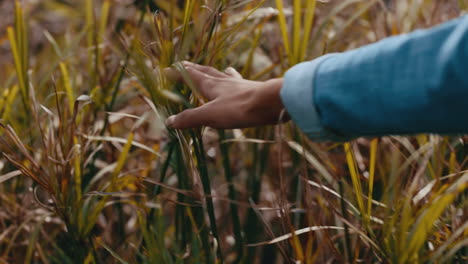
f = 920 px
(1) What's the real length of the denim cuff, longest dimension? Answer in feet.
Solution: 0.4 feet
